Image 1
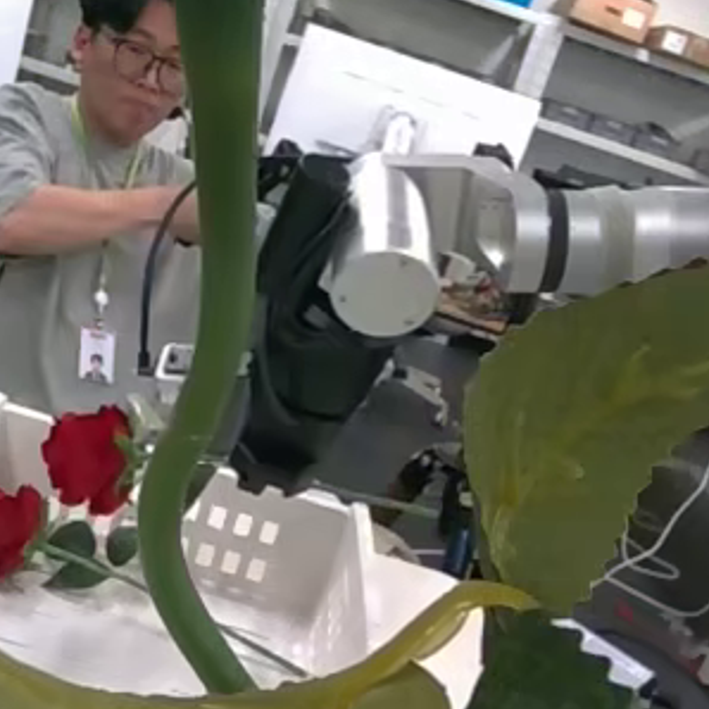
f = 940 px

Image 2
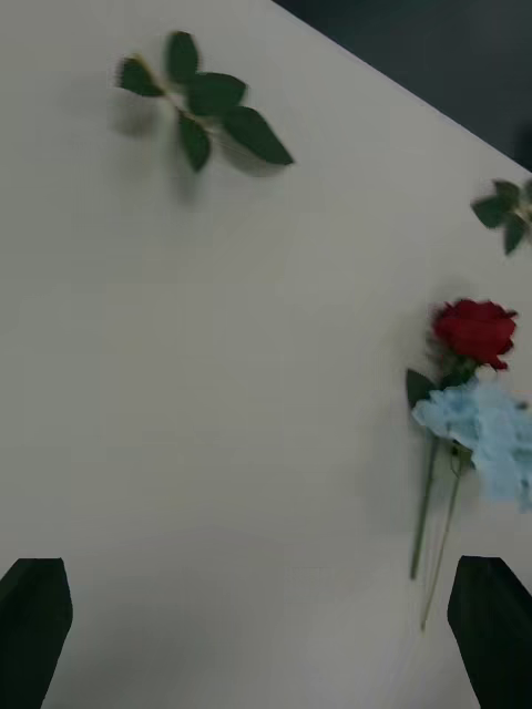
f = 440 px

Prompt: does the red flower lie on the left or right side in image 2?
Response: right

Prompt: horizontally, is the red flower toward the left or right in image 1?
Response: left

